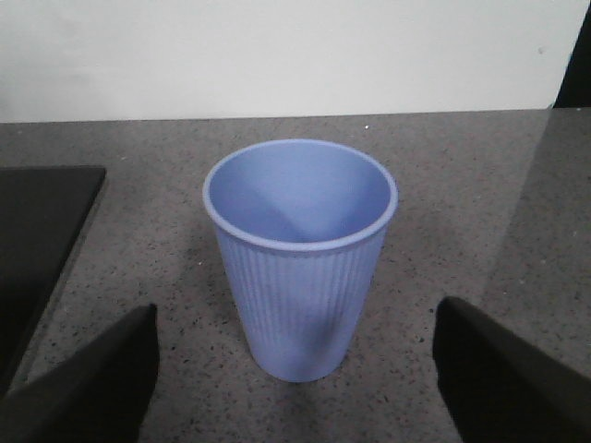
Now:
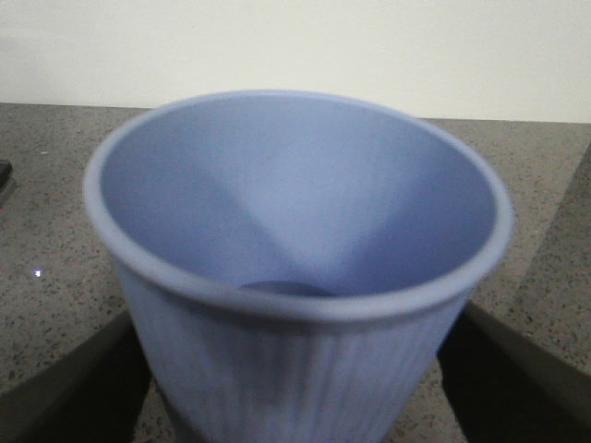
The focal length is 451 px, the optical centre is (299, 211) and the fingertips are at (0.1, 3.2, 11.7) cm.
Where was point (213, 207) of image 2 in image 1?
[259, 205]
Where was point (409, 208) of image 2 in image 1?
[353, 198]
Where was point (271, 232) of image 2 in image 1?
[288, 215]
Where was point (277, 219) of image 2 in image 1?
[290, 208]
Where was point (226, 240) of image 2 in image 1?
[267, 221]
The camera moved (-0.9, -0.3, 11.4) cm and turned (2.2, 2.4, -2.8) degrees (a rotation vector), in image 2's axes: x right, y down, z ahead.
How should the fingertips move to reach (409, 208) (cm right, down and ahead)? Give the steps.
Same point in image 1: (353, 198)
Lens distortion: small
With the camera's turn undone = (353, 198) rotated by (-2.2, -2.4, 2.8) degrees = (334, 218)
Parallax in x = 334 − 409 = -75 px
Pixels from centre = 334 − 299 = 35 px
Depth = (focal length × move right − pixels from centre × move ahead) / parallax = (451 × (-0.9) − 35 × 11.4) / (-75) = (-405.9 − 399) / (-75) = -804.9 / (-75) = 10.7 cm
Right of the camera = (x − centre x) × depth / focal length = (409 − 299) × 10.7 / 451 = 2.6 cm
Down from the camera = (y − centre y) × depth / focal length = (208 − 211) × 10.7 / 451 = -0.1 cm
Offset = (right, down, depth) − fingertips = (2.6, -0.1, 10.7) − (0.1, 3.2, 11.7) = (2.5, -3.3, -1.0) cm
If I closed now, would that point be between the fingertips? no
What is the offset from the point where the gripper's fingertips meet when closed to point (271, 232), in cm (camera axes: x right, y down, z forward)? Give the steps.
Same point in image 1: (288, 215)
Lens distortion: small
With the camera's turn undone = (288, 215) rotated by (-2.2, -2.4, 2.8) degrees = (268, 231)
Parallax in x = 268 − 271 = -3 px, too small to triangulate
Depth by eye ≈ 13.3 cm
Right of the camera = (x − centre x) × depth / focal length = (271 − 299) × 13.3 / 451 = -0.8 cm
Down from the camera = (y − centre y) × depth / focal length = (232 − 211) × 13.3 / 451 = 0.6 cm
Offset = (right, down, depth) − fingertips = (-0.8, 0.6, 13.3) − (0.1, 3.2, 11.7) = (-0.9, -2.6, 1.6) cm
If I closed now, would that point be between the fingertips? no
